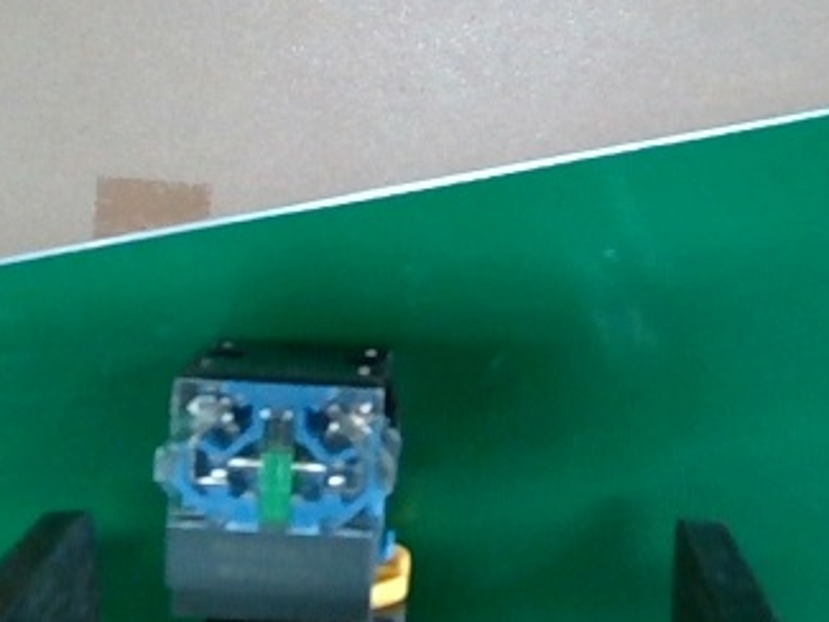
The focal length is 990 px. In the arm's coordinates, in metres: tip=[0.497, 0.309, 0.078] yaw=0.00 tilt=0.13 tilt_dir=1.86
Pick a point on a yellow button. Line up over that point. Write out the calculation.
Yellow button: pixel (279, 526)
Spot straight below the gripper: (392, 544)
Gap right in the image ≈ -0.016 m
Gap up in the image ≈ 0.009 m
Image right, in the arm's axes = (cos(yaw), sin(yaw)) = (cos(0.00), sin(0.00)) = (1.000, 0.000)
Image up, in the arm's axes = (-sin(yaw), cos(yaw)) = (0.000, 1.000)
Move = gap right × image right + gap up × image up = -0.016 × (1.000, 0.000) + 0.009 × (0.000, 1.000) = (-0.016, 0.009) m
Target = tip + move = (0.497, 0.309) + (-0.016, 0.009) = (0.481, 0.318) m
Distance to move = √((-0.016)² + 0.009²) = 0.018 m
Lined up before the move (within 0.02 m)? 0.018 < 0.02, so yes
